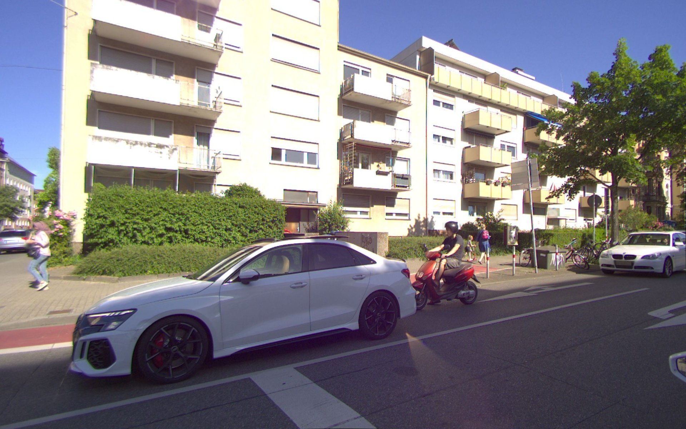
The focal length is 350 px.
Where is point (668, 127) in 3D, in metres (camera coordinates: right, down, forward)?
(13.95, -3.74, 15.21)

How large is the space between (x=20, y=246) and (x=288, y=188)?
55.2ft

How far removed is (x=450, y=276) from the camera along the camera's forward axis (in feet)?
23.5

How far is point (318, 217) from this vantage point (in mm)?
20825

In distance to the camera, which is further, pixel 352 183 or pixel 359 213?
pixel 359 213

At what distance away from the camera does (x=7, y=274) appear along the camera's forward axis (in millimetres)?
10822

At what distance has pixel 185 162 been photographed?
671 inches

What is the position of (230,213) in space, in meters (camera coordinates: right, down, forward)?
(-4.50, -0.14, 13.83)

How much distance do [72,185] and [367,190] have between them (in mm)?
15547

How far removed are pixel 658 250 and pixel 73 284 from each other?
17454 millimetres

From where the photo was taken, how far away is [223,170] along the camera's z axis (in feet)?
59.0

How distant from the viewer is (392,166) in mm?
24693

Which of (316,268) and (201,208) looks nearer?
(316,268)

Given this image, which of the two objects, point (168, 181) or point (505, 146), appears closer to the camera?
point (168, 181)

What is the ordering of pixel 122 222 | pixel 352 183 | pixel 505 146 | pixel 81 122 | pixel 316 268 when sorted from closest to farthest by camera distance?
1. pixel 316 268
2. pixel 122 222
3. pixel 81 122
4. pixel 352 183
5. pixel 505 146

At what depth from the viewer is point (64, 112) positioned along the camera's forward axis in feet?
48.1

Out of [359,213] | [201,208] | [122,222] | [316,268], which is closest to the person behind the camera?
[316,268]

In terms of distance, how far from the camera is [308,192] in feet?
68.1

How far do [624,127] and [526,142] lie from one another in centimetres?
1815

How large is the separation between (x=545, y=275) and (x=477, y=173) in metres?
19.7

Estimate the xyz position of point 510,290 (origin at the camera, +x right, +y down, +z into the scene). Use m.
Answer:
(4.03, 1.72, 8.61)

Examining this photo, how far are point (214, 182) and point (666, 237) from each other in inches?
718

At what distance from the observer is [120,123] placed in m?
15.8
